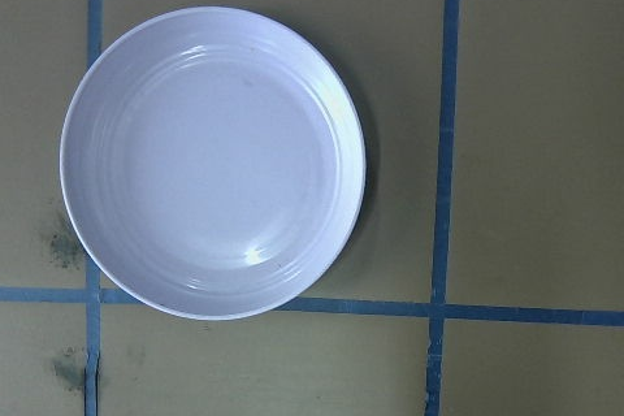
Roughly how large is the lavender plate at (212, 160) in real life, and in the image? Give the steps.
True size ~ 20.0 cm
Edge pixels: (212, 7), (212, 319)
Apparent size = 319 - 7 = 312 px
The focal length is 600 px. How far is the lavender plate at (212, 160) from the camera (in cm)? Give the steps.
Distance from the camera = focal length * true size / apparent size = 600 * 20.0 / 312 = 38.5 cm
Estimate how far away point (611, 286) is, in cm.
40.6
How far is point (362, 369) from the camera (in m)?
0.417
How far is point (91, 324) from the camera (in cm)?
42.4
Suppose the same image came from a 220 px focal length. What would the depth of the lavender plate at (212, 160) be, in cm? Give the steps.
Distance from the camera = focal length * true size / apparent size = 220 * 20.0 / 312 = 14.1 cm
